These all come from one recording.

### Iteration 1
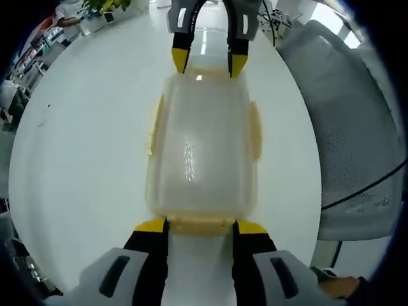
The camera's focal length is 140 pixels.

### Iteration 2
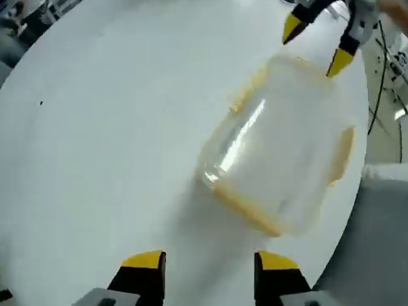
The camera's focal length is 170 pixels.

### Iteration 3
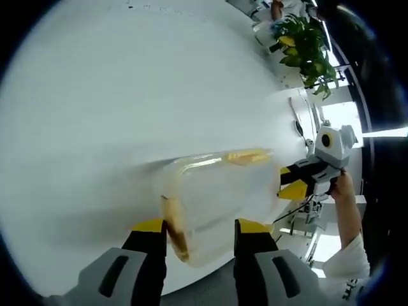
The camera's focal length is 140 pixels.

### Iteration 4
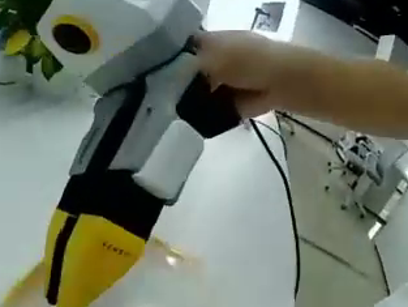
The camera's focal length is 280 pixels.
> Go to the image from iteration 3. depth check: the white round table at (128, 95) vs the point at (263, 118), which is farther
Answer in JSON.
{"result": "point at (263, 118)"}
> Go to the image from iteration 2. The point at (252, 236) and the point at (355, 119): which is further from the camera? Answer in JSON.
{"result": "point at (355, 119)"}
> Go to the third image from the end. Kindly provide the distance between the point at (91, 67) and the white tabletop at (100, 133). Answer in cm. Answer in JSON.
{"result_cm": 16.4}
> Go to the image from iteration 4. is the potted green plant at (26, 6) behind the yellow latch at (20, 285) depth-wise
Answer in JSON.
{"result": true}
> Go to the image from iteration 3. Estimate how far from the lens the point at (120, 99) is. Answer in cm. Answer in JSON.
{"result_cm": 13.2}
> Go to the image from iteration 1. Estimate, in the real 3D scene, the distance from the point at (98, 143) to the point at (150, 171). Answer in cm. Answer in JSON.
{"result_cm": 8.7}
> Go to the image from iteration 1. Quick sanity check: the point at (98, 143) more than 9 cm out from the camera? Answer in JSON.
{"result": true}
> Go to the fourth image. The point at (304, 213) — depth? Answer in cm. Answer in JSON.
{"result_cm": 218.3}
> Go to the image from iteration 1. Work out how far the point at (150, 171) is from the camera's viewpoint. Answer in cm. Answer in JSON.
{"result_cm": 13.2}
